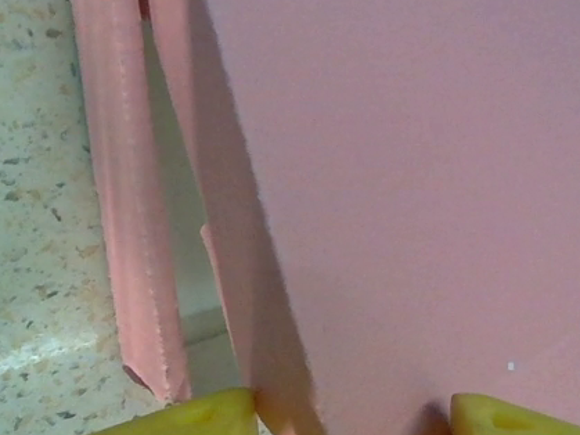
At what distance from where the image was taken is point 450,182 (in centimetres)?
10.4

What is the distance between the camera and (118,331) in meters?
0.13

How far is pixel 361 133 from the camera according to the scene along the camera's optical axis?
9.3 centimetres

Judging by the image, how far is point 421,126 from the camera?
101mm

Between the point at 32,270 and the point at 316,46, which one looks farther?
the point at 32,270

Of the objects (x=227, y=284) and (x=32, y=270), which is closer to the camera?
(x=227, y=284)

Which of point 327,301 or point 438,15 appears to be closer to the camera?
point 327,301

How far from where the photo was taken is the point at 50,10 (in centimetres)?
11.5

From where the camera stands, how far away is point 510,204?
0.371ft

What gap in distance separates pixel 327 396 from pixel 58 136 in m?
0.08

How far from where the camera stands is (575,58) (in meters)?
0.14

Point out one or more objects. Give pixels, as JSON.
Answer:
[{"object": "narrow side wall", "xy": [122, 166]}]

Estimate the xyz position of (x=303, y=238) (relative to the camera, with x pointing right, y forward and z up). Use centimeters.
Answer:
(0.2, 8.3, -0.3)

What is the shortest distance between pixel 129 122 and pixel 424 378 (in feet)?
0.22

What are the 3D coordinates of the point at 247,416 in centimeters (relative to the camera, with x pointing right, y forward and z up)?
(-0.7, 8.6, -3.1)

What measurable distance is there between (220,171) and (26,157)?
0.174 ft

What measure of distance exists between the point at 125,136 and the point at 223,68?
2.7cm

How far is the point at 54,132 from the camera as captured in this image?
11.9cm
